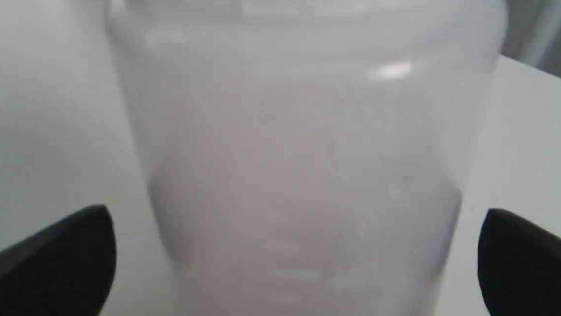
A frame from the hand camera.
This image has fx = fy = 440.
1. the point at column 17, row 283 or the point at column 4, row 32 nearer to camera
the point at column 17, row 283
2. What's the camera's distance to the point at column 137, row 182? No need to be exact.
26 centimetres
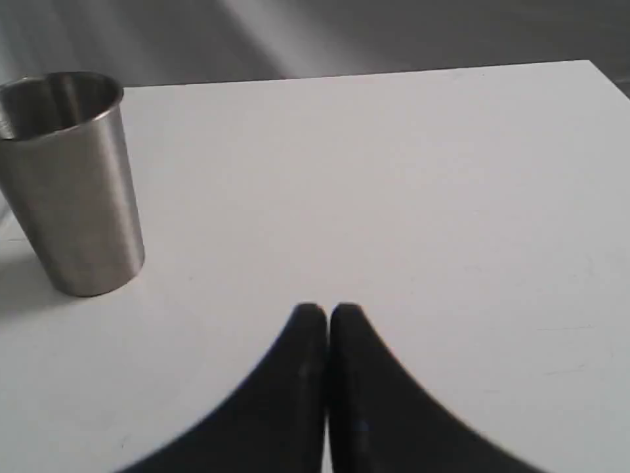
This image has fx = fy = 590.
3. the point at column 93, row 274 or the point at column 392, row 398 nearer to camera
the point at column 392, row 398
4. What's the camera's distance to the point at column 472, row 320? No need to be exact.
36 centimetres
